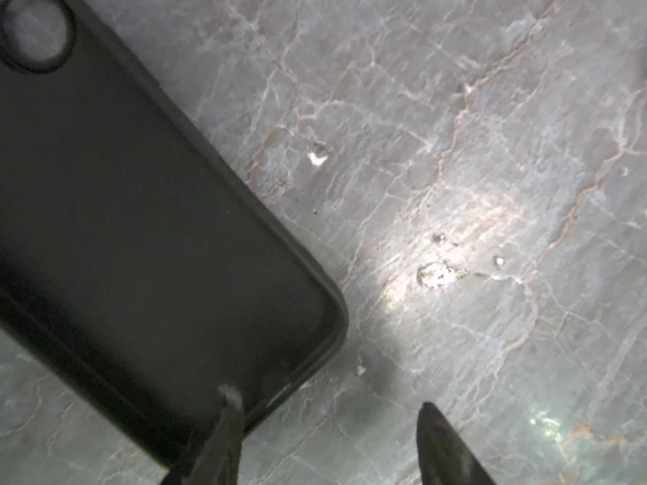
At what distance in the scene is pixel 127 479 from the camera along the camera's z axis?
111 millimetres

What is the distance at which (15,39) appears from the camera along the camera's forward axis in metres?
0.09

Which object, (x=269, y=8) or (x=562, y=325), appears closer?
(x=269, y=8)

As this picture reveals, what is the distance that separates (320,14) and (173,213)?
0.226 ft

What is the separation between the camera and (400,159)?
0.10m

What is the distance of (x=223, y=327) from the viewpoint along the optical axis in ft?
0.34

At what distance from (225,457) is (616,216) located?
0.454ft

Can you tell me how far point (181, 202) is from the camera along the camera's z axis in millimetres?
97

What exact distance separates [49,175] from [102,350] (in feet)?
0.17

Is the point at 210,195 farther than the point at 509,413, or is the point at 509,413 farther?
the point at 509,413

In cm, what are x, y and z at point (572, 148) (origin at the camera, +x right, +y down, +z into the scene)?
(8.0, -2.8, 10.3)

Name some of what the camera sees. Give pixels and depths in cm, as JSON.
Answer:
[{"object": "grey marbled table", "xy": [506, 145], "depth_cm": 10.1}, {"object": "black phone case", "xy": [103, 196], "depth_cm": 9.5}]

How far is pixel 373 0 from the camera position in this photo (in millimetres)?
91

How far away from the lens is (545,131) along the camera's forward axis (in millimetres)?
101

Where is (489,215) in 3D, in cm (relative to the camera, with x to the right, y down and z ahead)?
(5.4, -0.8, 10.4)

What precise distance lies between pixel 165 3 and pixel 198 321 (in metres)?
0.09

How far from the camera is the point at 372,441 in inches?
4.54
